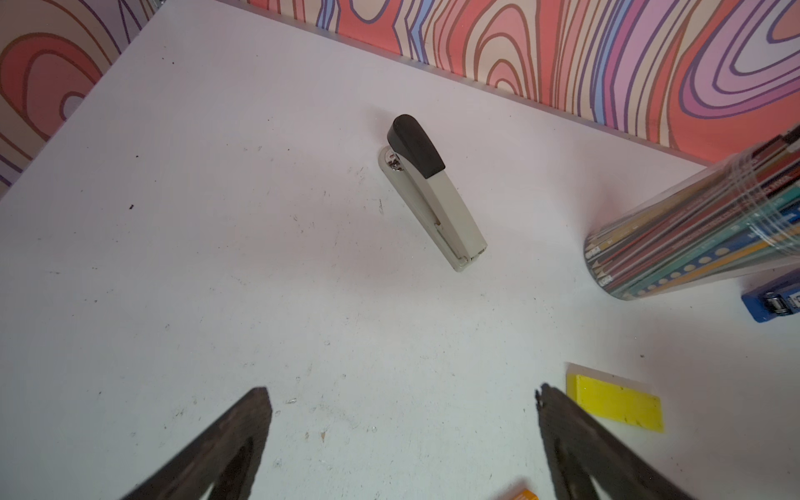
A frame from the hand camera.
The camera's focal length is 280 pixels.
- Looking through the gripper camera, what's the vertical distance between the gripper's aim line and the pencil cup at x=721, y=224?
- 0.8 centimeters up.
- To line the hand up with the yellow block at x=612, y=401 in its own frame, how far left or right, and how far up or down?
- 18.9 centimeters right / 14.2 centimeters down.
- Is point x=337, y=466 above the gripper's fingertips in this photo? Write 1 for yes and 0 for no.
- 0.
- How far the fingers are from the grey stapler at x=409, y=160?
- Approximately 20.7 centimeters.
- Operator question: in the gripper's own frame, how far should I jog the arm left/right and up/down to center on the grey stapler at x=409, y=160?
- 0.7 centimeters right / 3.7 centimeters up.
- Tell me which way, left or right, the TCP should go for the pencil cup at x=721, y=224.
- Right.
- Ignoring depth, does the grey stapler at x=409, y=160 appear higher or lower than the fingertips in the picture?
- Higher.
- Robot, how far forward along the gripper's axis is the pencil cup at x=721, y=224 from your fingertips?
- Approximately 12.8 centimeters.
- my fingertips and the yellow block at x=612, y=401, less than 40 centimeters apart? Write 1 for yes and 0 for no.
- 1
